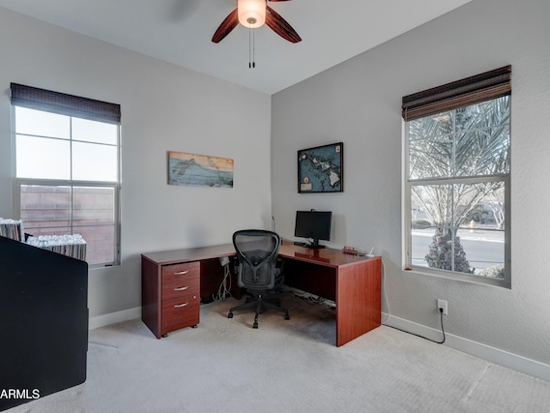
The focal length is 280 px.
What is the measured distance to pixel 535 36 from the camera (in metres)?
1.97

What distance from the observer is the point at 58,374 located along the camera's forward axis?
0.49 metres

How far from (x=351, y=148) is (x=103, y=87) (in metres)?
2.63

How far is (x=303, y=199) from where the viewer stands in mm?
3738

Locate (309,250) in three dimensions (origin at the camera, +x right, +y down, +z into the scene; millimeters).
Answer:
(399, 506, 3218)

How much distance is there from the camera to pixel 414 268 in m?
2.73

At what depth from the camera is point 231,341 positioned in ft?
8.32

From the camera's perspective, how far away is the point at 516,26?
205 cm

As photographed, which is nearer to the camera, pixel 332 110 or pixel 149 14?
pixel 149 14

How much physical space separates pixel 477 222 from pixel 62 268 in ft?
9.02

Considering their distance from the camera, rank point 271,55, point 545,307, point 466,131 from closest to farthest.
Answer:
point 545,307, point 466,131, point 271,55

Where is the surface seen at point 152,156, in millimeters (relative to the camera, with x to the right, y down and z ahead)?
(-1348, -553, 3142)

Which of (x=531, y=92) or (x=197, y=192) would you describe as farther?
(x=197, y=192)

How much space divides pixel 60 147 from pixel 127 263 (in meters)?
1.27

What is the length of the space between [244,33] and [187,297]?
256 centimetres

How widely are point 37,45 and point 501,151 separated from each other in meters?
3.98

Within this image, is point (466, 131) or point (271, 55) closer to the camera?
point (466, 131)

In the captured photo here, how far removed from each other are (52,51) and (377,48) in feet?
10.1

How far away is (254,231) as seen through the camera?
2.88 meters

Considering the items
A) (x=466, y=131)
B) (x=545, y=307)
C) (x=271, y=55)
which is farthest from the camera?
(x=271, y=55)

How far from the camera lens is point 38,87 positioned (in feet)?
8.24

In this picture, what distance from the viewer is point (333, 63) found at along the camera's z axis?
325cm

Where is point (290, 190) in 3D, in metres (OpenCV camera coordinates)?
(0.22, -0.23, 3.93)
